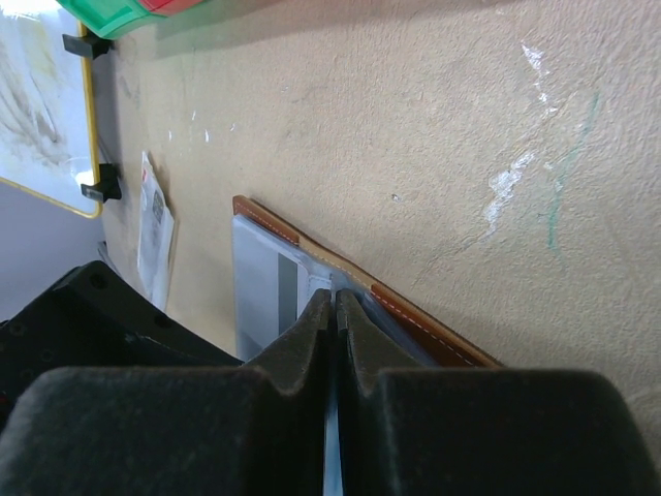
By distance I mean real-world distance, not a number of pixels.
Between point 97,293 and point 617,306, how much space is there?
186 mm

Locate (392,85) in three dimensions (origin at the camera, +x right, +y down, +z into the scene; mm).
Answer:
(16, -49, 117)

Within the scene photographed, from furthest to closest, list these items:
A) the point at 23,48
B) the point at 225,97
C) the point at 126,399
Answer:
the point at 23,48, the point at 225,97, the point at 126,399

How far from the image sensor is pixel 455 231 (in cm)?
10.9

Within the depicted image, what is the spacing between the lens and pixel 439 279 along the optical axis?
0.385 ft

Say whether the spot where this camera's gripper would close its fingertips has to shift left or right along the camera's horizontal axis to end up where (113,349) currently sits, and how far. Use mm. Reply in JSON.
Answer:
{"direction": "left", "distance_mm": 99}

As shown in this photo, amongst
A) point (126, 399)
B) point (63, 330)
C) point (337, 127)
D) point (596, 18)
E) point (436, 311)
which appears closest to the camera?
point (126, 399)

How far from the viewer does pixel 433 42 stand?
104 millimetres

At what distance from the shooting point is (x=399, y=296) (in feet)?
0.43

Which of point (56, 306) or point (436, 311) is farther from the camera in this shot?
point (56, 306)

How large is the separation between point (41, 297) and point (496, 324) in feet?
0.58

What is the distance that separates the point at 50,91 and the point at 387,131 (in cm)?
42.7

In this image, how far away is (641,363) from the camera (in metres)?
0.08

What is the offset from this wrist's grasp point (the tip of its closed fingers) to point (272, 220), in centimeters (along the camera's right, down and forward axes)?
(-2.8, -3.1, 3.5)

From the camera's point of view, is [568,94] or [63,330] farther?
[63,330]

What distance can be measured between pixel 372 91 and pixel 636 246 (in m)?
0.08

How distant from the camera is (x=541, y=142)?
0.285 feet

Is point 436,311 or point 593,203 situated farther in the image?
point 436,311

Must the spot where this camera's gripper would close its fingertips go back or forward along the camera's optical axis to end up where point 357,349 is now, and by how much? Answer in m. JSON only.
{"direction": "back", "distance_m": 0.061}

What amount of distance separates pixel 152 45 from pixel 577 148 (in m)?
0.30

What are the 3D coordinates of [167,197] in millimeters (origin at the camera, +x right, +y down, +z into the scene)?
(-135, -44, 322)

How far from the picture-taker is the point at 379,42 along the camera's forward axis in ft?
0.39

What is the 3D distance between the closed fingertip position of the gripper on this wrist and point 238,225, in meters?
0.08

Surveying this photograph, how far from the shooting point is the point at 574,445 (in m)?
0.03

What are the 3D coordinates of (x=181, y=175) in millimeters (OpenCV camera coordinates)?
(-110, -55, 285)

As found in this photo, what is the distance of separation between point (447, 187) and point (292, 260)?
8.3 centimetres

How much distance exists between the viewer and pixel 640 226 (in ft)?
0.25
